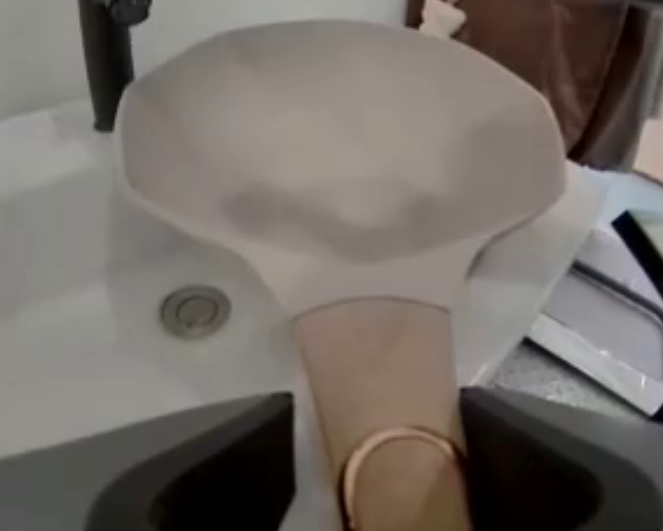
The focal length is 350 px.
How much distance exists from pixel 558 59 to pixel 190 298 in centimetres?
54.2

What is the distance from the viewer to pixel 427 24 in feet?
1.458

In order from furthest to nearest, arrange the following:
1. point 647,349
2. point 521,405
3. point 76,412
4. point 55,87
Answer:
point 647,349 > point 55,87 > point 76,412 > point 521,405

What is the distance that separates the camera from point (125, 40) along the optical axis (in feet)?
0.796

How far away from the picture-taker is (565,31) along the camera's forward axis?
0.353 m

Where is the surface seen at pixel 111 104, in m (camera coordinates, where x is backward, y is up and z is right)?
(-0.267, 0.136, -0.196)

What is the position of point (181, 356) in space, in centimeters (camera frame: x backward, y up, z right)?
(-28.5, -7.7, -12.4)

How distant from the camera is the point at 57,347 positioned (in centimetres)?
26.9

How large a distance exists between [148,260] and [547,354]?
0.708 m

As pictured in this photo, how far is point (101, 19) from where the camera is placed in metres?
0.215

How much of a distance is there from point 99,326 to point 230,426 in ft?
0.935

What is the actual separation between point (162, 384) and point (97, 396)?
0.054 metres

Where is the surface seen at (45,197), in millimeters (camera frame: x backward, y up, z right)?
(-243, 49, -230)

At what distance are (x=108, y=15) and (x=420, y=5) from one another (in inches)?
18.73

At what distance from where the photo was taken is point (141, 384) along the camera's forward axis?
0.858 feet

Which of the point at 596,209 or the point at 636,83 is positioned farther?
the point at 636,83

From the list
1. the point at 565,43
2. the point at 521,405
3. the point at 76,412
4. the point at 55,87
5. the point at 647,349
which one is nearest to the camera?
the point at 521,405

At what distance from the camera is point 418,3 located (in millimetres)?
476

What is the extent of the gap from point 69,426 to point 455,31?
0.657 m

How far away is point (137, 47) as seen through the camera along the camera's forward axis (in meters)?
0.325

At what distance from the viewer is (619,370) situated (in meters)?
0.613

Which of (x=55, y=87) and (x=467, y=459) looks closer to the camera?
(x=467, y=459)
